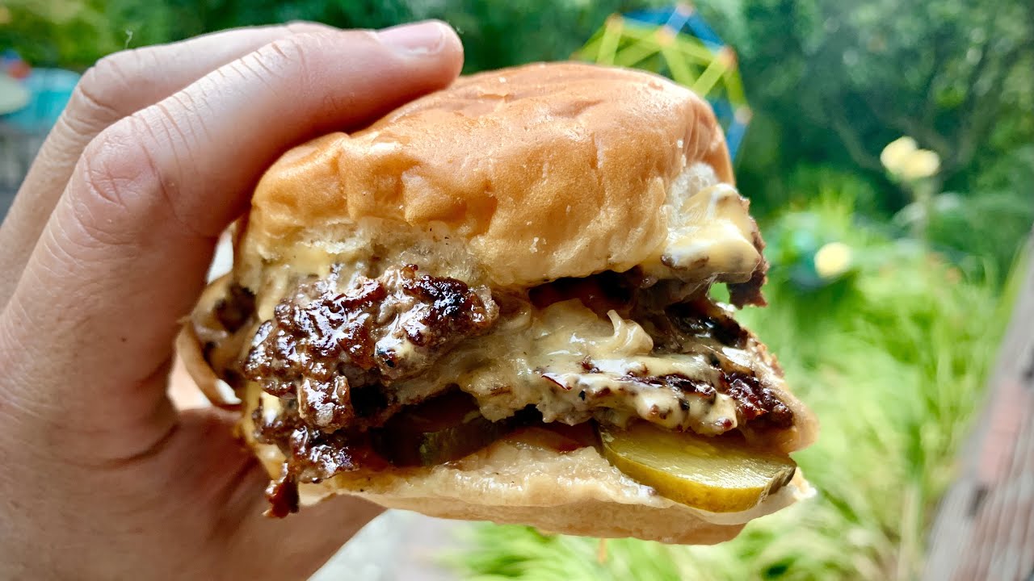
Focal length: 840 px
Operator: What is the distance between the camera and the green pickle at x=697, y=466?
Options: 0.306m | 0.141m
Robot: 0.141m
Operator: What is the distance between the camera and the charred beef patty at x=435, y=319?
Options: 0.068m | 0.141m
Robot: 0.141m
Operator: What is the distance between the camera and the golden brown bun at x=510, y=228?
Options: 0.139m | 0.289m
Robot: 0.139m
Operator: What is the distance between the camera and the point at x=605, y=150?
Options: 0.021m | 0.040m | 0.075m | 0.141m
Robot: 0.141m
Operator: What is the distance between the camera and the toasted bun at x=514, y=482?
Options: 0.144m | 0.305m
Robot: 0.144m
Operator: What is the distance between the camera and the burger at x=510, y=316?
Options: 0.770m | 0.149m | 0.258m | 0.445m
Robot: 0.149m
